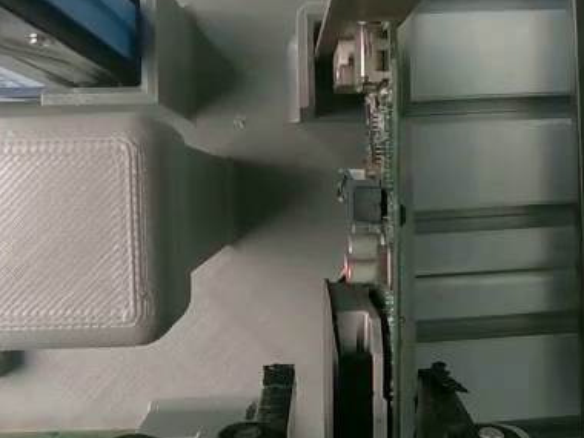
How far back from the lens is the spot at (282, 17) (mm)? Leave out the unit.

210

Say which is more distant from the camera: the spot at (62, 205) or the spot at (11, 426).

spot at (11, 426)

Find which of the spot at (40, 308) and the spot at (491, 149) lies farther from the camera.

spot at (491, 149)

